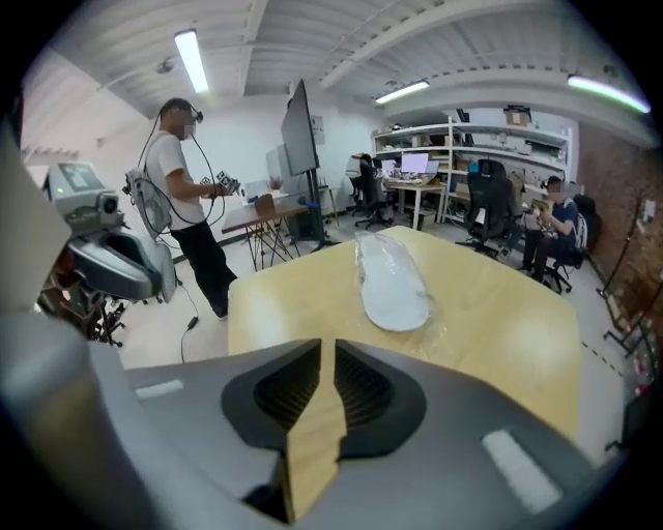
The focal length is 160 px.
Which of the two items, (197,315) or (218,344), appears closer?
(218,344)

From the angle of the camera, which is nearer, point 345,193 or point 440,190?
point 440,190

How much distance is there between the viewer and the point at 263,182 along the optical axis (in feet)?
6.077

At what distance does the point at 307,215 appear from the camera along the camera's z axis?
8.086ft

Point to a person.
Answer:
[182,197]

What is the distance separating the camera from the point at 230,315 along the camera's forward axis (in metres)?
0.256

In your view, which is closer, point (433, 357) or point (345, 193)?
point (433, 357)

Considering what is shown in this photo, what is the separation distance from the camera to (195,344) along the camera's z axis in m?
0.904

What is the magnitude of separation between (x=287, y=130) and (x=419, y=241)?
1.932m

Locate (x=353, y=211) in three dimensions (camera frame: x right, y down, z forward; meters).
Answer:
(0.557, -1.204, 3.526)

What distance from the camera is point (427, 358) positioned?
0.524 ft

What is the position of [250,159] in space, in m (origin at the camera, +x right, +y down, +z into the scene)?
(-1.438, -1.865, 2.340)

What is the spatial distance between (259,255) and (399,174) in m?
3.034

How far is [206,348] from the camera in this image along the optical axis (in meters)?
0.887

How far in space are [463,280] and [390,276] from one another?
17.4 cm

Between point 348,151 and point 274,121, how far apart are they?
1692 millimetres

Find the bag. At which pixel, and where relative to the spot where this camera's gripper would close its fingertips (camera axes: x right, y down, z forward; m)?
(392, 286), offset (0.113, -0.014, 0.147)

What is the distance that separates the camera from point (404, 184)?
2.232 metres

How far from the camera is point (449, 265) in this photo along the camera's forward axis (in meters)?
0.320
